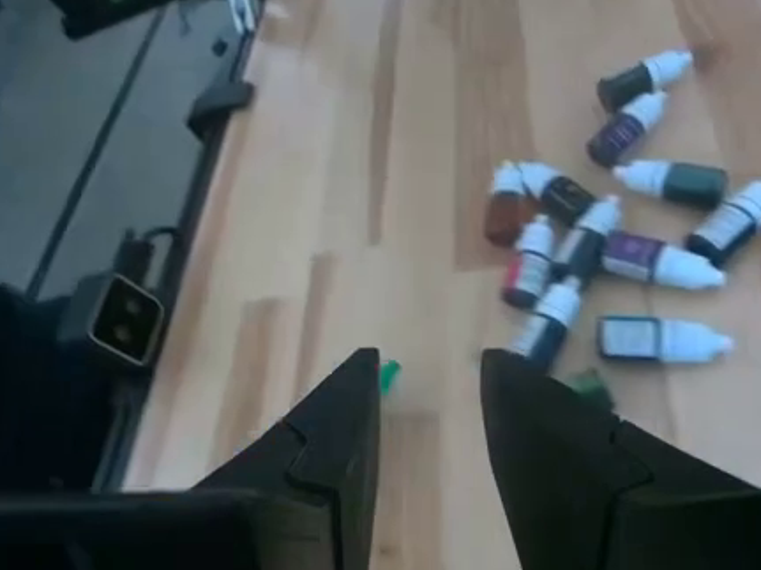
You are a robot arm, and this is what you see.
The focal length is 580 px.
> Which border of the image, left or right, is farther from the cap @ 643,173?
left
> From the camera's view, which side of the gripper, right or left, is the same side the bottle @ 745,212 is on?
right
